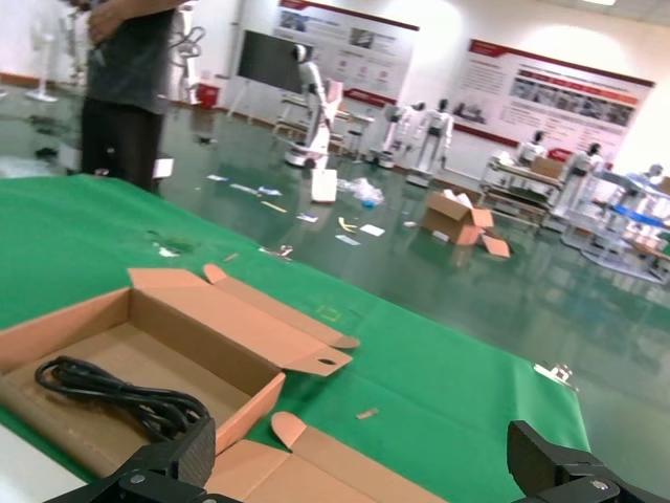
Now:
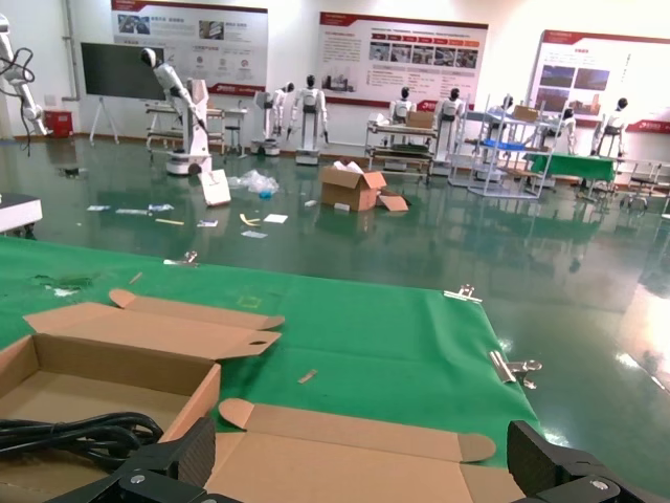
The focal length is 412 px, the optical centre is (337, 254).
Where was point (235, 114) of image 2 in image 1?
[361, 121]
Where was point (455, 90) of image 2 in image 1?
[596, 145]
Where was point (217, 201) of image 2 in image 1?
[321, 199]
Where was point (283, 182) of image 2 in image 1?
[388, 196]
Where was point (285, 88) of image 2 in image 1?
[416, 106]
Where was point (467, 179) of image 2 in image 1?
[582, 242]
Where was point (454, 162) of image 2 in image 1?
[573, 221]
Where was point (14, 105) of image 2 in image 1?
[176, 74]
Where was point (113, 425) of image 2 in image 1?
[170, 404]
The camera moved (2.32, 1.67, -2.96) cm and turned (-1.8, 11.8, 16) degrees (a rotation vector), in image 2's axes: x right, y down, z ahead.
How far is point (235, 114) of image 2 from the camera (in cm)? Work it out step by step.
In image 1: (361, 121)
Lens distortion: small
Without the rotation = (361, 121) rotated by (1.8, -11.8, -16) degrees = (236, 115)
Parallax in x = 236 - 235 = 1 px, too small to triangulate
Depth by eye ≈ 609.6 cm
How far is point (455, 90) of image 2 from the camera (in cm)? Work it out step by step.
In image 1: (596, 145)
Lens distortion: small
Without the rotation = (596, 145) rotated by (1.8, -11.8, -16) degrees = (456, 91)
Parallax in x = 456 - 455 = 1 px, too small to triangulate
Depth by eye ≈ 594.1 cm
